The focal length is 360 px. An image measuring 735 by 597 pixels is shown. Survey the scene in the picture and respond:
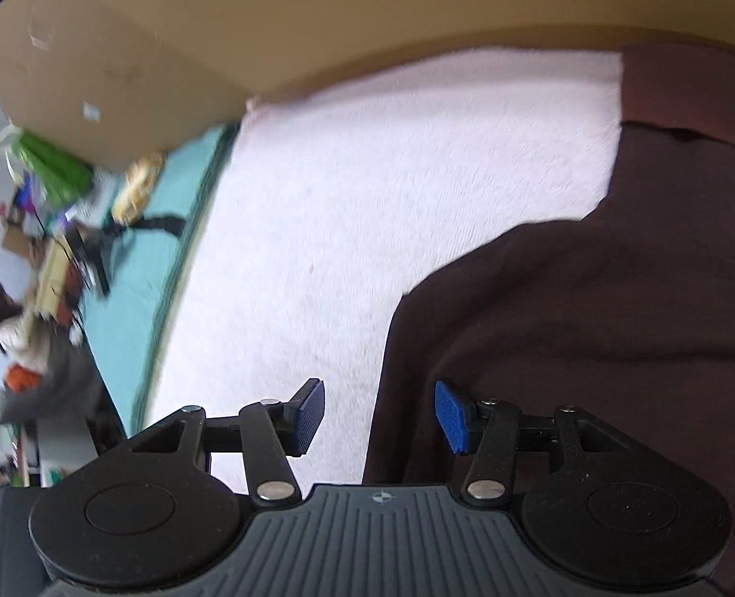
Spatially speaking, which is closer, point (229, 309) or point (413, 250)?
point (413, 250)

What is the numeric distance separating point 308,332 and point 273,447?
0.153 metres

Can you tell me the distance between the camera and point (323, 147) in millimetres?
275

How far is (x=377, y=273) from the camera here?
207 millimetres

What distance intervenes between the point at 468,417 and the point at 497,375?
48 millimetres

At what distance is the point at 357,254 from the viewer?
0.725 ft

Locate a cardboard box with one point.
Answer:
(109,62)

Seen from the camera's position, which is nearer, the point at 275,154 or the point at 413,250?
the point at 413,250

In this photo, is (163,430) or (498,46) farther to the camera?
(498,46)

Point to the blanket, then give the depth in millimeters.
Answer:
[373,206], 225 millimeters

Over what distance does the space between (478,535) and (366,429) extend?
0.460ft

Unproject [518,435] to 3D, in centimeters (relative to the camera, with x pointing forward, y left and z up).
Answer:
(7.8, -3.7, -3.4)

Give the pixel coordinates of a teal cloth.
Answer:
(147, 278)

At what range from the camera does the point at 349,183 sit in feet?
0.803

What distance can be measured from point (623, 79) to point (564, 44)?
0.176 ft

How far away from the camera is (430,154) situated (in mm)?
211

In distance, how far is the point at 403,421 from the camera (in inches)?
6.10

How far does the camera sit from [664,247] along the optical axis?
0.109 m

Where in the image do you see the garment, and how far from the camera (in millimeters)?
[589, 326], 119 millimeters

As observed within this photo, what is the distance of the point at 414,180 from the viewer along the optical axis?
212mm

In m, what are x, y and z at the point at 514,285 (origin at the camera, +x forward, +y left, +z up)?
(0.139, -0.060, 0.006)
